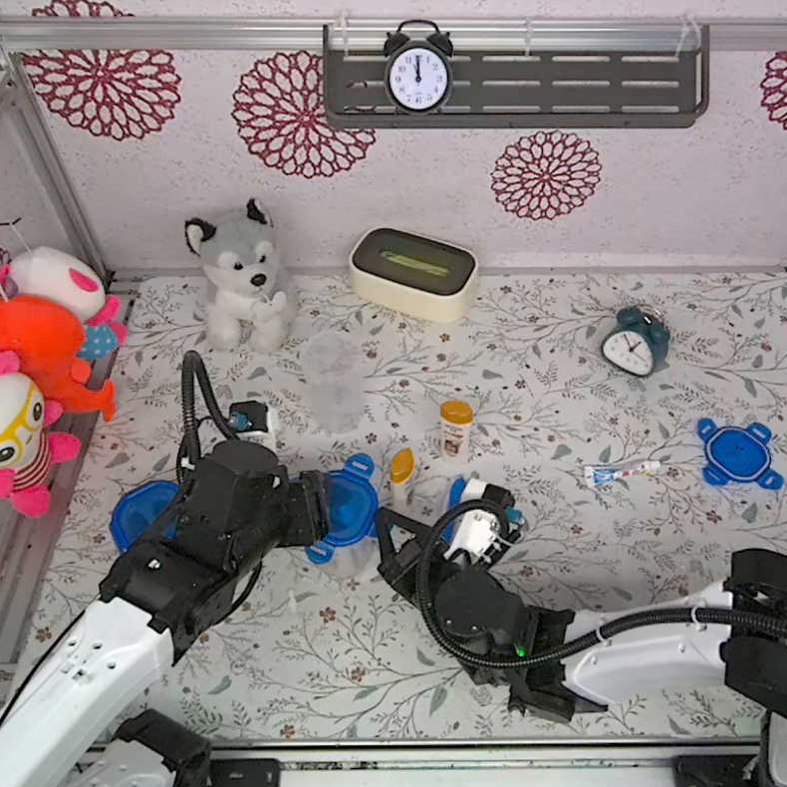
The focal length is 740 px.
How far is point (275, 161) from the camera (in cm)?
112.5
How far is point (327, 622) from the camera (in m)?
0.876
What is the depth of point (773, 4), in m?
0.934
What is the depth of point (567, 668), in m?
0.608
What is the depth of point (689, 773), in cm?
76.8
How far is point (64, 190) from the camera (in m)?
1.116
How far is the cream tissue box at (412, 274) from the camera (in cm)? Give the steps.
Physical span ~ 21.4 cm
Endpoints: (347, 258), (476, 290)
Apparent span = sqrt((476 - 347)**2 + (290 - 258)**2) = 133 px
Distance = focal length * physical span / apparent span = 740 * 21.4 / 133 = 119.1 cm
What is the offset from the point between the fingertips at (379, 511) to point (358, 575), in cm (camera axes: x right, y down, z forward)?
-3.1, 10.1, 10.3
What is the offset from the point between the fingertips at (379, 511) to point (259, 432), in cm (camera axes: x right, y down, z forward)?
-11.1, -9.6, -8.8
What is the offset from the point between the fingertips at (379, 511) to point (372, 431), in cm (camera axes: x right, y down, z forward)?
-2.3, -5.8, 24.1
